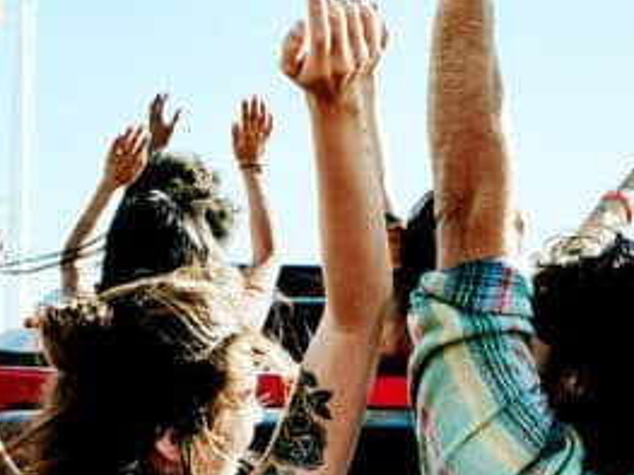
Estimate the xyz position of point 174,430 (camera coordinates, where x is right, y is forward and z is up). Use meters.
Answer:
(-0.15, 1.30, -0.20)

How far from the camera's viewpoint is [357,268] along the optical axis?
1.29 meters

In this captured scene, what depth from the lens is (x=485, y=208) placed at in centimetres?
134

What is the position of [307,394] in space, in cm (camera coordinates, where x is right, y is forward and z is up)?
(-1, 128, -16)

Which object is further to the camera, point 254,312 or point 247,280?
point 247,280

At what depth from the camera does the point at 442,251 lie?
4.38 ft

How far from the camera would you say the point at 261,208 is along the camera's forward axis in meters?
2.60

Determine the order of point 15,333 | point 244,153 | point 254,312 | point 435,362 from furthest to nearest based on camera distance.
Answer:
point 15,333 > point 244,153 > point 254,312 > point 435,362

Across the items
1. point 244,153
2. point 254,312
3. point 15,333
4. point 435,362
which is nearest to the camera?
point 435,362

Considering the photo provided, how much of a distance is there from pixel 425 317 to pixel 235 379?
210 mm

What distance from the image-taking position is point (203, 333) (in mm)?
1294

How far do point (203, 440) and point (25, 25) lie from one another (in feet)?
24.9

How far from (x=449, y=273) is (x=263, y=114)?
1.29 meters

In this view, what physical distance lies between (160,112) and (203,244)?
3.51 feet

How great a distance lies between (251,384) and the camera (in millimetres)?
1355

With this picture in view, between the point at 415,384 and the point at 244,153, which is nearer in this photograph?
the point at 415,384

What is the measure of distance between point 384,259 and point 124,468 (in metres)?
0.35

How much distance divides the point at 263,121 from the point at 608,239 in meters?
1.15

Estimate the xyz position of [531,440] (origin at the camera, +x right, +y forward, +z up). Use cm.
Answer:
(21, 124, -20)

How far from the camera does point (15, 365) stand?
8.92 feet

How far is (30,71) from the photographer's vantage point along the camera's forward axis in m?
8.22

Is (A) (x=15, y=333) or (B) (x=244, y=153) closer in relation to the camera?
(B) (x=244, y=153)

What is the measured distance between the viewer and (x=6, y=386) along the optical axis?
2573 mm
